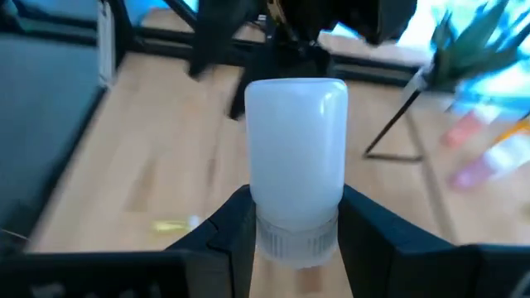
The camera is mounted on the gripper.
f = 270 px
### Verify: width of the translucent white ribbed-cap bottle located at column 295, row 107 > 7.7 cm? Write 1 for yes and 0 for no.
0

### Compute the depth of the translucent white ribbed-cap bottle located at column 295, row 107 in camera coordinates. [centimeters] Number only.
7.9

